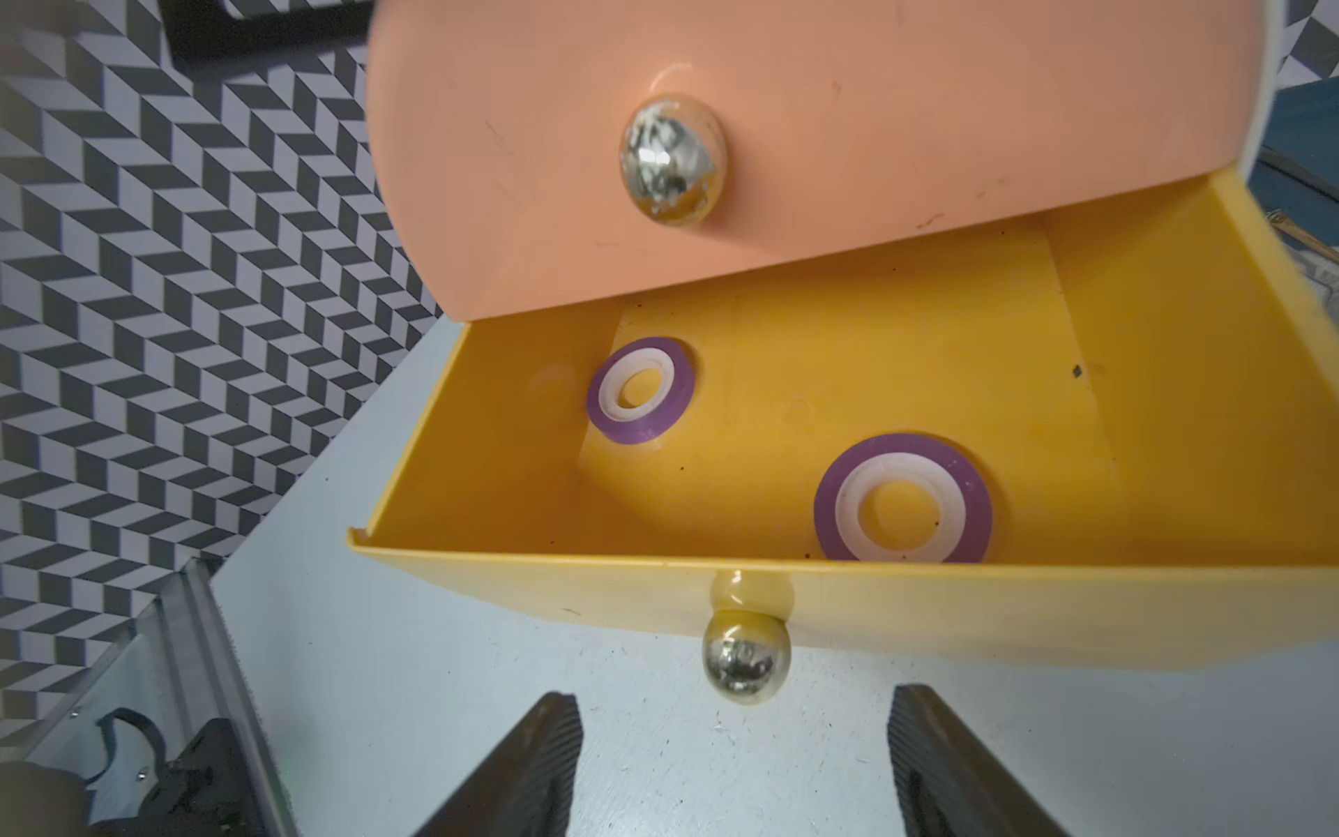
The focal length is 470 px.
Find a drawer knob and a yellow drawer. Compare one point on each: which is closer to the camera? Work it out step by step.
Drawer knob: at (671, 152), depth ~ 9.1 cm
Yellow drawer: at (1109, 341), depth ~ 14.5 cm
Comparison: 9.1 < 14.5
Answer: drawer knob
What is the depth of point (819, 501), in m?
0.169
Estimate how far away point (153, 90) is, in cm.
36.6
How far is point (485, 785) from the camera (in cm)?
6.5
